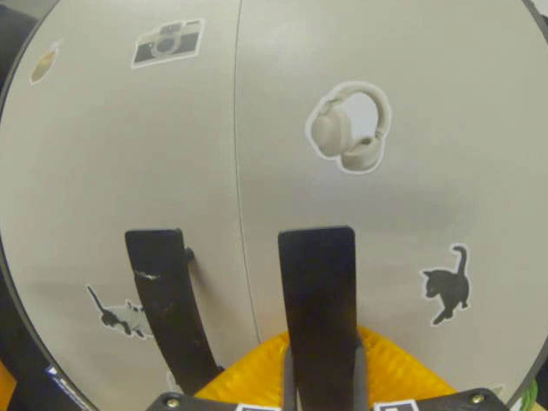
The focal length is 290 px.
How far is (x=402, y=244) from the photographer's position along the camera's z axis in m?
0.14

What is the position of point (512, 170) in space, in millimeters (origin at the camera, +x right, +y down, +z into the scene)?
(155, -29, 133)

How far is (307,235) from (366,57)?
12.2cm

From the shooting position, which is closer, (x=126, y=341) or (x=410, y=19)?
(x=410, y=19)

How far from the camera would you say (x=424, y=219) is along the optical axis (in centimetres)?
14.3

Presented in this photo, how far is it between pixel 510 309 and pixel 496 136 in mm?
151

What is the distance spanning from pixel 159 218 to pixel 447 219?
172 millimetres

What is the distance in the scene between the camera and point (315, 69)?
0.457ft

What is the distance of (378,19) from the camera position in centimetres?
13.2

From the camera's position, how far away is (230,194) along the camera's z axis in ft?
0.50

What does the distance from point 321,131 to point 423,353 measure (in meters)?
0.18

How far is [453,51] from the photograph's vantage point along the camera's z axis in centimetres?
12.8

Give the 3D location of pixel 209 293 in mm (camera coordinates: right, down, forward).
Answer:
(-41, 60, 162)

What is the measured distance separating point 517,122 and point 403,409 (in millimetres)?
202

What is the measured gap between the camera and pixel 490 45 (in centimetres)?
12.4

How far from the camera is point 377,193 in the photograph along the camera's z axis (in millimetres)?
144

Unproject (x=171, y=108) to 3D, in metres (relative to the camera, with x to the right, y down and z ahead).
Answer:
(-0.064, -0.066, 0.152)

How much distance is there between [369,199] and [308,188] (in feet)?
0.11

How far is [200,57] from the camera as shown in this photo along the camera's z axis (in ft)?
0.48
